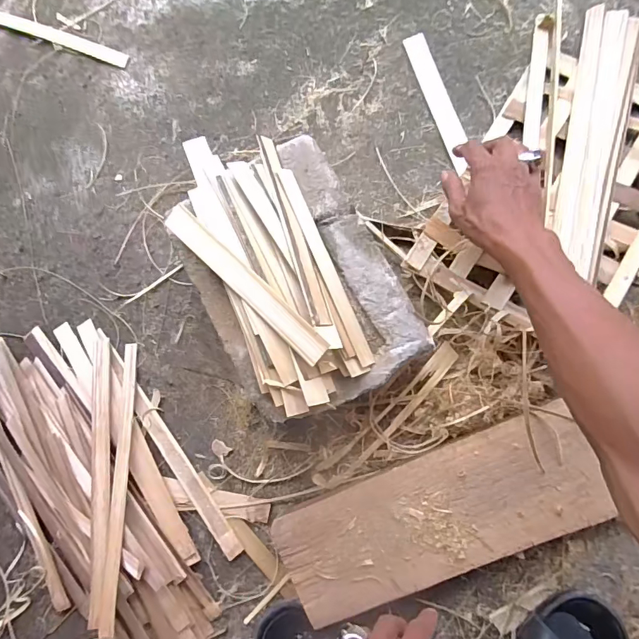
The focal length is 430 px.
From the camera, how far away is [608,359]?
0.962 ft

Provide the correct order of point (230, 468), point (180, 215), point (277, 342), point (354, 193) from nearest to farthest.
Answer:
point (277, 342) < point (180, 215) < point (230, 468) < point (354, 193)

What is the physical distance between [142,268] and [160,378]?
0.154 m

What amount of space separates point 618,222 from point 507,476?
31.9cm

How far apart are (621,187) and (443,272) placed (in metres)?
0.229

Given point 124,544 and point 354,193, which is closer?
point 124,544

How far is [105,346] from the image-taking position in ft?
1.848

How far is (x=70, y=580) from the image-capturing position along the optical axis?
1.647ft

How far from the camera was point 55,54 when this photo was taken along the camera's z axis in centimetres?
65.3

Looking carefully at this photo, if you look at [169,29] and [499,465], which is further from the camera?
[169,29]

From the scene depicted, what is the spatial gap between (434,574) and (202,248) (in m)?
0.422

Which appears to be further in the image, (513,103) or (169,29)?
(169,29)

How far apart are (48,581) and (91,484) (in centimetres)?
14.3

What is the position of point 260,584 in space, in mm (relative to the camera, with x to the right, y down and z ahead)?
(-72, 323, 497)

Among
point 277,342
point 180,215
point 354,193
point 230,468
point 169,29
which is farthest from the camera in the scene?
point 169,29

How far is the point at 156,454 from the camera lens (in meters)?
0.533

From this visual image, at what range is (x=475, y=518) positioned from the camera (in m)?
0.451

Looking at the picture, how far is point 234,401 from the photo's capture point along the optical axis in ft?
1.781

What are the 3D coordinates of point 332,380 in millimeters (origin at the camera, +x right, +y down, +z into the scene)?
(12, 64, 436)

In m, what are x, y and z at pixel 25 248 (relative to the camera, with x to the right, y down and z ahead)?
(-0.427, -0.101, 0.603)

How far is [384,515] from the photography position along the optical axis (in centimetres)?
45.8

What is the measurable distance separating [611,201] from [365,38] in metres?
0.384

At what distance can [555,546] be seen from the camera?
48.3cm
